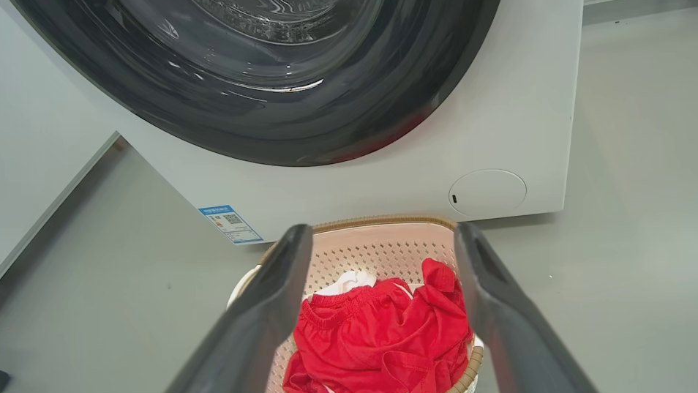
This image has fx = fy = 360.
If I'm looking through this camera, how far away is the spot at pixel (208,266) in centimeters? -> Maybe 80.9 centimeters.
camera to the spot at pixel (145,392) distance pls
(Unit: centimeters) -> About 62.8 centimeters.
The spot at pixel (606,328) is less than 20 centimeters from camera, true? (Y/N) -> N
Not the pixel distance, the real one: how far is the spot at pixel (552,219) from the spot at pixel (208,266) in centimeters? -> roughly 69.6 centimeters
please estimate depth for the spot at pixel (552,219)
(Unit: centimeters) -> 56.0 centimeters.
